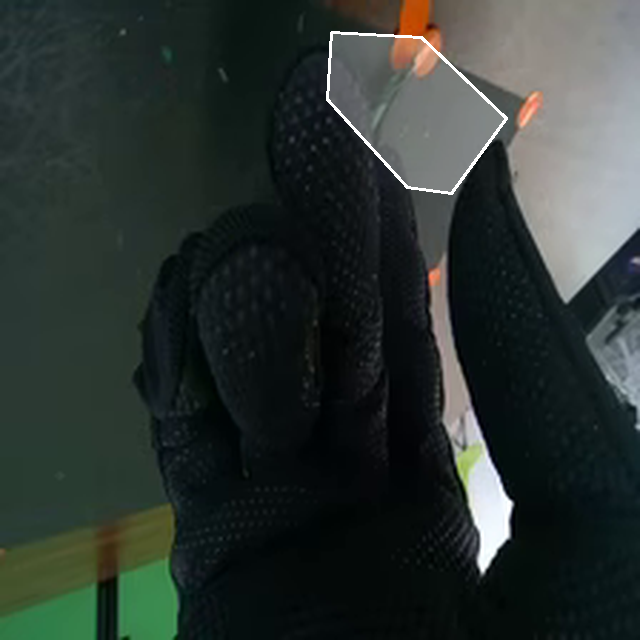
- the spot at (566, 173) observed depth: 25.5cm
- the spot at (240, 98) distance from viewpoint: 13.5cm
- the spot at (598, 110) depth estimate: 22.5cm
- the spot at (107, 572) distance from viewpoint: 35.9cm
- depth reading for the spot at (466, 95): 18.0cm
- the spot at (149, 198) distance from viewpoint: 14.5cm
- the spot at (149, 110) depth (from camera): 12.6cm
